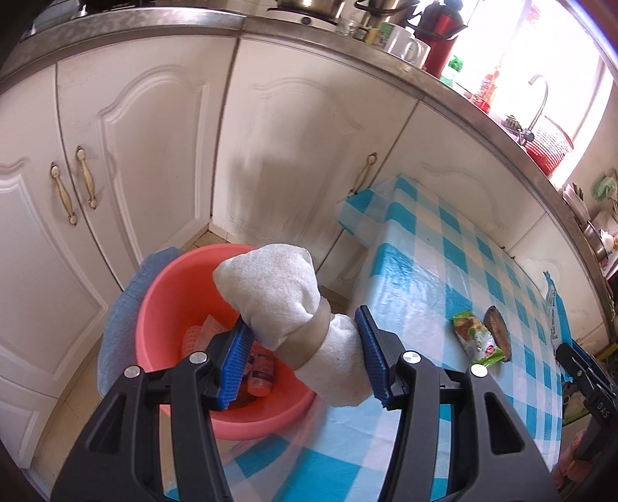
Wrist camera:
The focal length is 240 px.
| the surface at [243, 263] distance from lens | 10.6 centimetres |
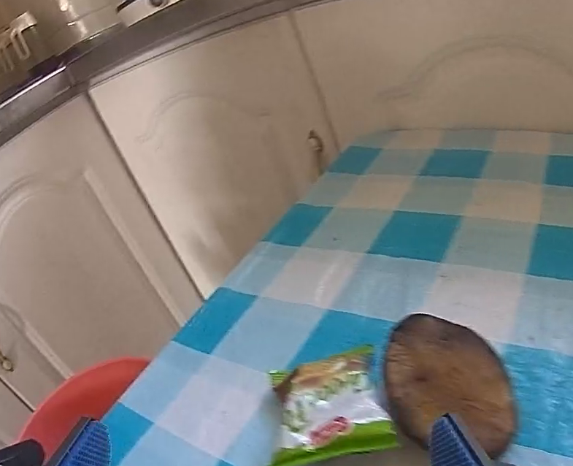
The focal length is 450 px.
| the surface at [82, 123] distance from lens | 70.0 centimetres |
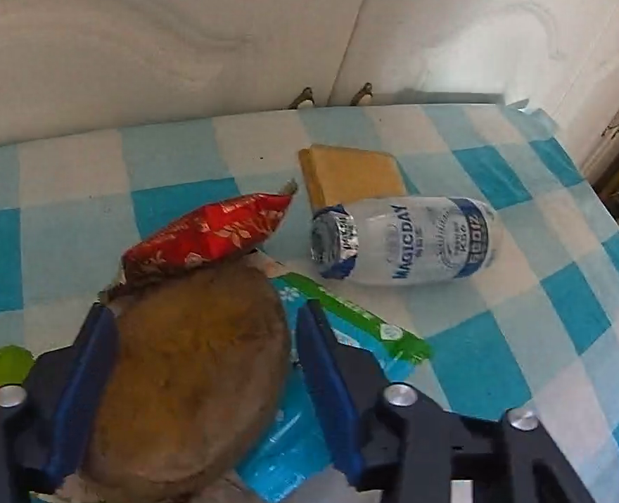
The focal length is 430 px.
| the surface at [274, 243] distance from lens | 20.6 centimetres |
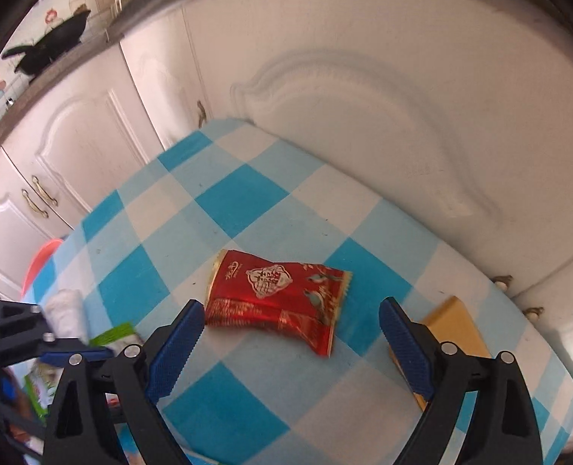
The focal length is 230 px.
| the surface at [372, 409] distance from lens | 9.3 centimetres |
